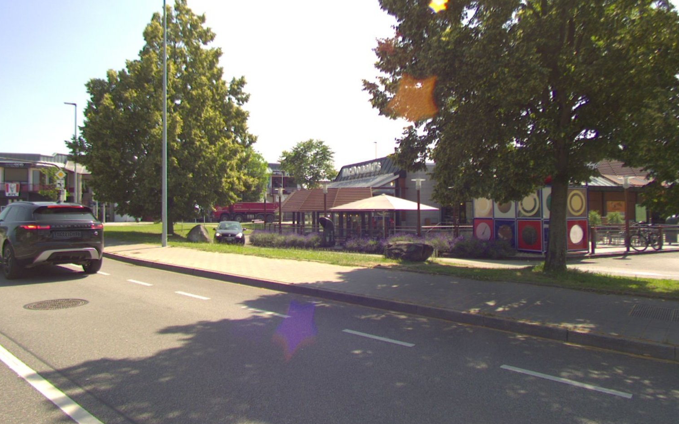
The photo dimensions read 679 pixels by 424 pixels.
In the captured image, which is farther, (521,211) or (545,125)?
(521,211)

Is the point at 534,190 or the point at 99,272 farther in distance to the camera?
the point at 534,190

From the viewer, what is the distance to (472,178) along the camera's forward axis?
406 inches

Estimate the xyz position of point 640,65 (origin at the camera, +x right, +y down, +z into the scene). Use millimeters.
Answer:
(4211, -2014, 6647)

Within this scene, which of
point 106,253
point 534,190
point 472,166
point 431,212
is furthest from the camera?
point 431,212

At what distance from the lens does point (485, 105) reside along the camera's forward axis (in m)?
10.3

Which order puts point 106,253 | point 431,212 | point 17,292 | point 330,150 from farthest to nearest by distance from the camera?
point 330,150
point 431,212
point 106,253
point 17,292

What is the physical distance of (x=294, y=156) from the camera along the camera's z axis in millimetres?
46612

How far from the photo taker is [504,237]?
808 inches

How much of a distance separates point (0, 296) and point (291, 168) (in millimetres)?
39643

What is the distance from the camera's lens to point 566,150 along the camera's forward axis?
9.91 metres

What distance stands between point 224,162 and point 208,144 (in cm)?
134

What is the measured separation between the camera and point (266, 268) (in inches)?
431

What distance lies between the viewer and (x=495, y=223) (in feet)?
63.8

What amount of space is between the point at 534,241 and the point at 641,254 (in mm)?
3898

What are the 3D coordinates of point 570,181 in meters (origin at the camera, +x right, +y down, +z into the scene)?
(4.83, -0.64, 9.91)

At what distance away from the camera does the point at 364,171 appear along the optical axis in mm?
32159

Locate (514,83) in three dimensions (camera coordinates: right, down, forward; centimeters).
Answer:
(285, -205, 758)

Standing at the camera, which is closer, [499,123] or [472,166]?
[499,123]

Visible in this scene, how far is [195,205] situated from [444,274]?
1787 centimetres

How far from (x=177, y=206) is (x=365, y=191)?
11.4m

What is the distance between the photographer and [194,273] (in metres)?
10.6

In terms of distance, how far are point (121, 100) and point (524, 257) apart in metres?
19.9
